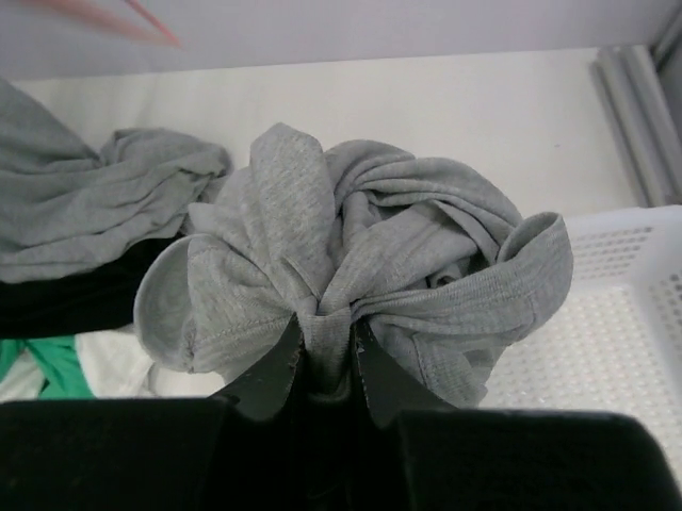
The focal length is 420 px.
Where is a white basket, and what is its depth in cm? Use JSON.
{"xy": [607, 353], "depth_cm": 43.7}
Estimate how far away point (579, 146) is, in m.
0.55
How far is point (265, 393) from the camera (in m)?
0.08
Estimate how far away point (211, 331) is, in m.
0.15
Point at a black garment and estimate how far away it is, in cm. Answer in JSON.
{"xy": [93, 300], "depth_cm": 44.0}
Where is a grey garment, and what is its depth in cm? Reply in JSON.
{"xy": [346, 233], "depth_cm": 14.6}
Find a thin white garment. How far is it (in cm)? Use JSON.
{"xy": [22, 383], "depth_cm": 45.4}
